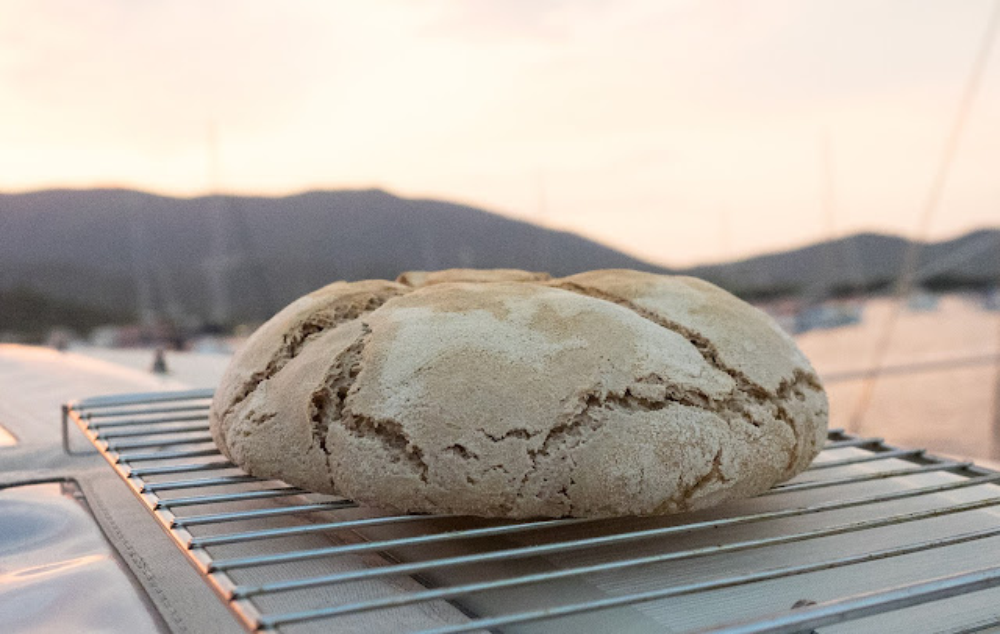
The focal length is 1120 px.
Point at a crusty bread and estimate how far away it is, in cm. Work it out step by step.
Position in the image: (521, 397)
Edge pixels: (221, 392), (825, 397)
Size in pixels = sqrt((825 - 221)^2 + (397 - 392)^2) = 604 px
Real size ≈ 22.5 cm
Depth = focal length * real size / size in pixels = 1120 * 22.5 / 604 = 41.7 cm
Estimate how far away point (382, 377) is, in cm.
41.3
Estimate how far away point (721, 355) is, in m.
0.443
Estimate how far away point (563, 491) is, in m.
0.395
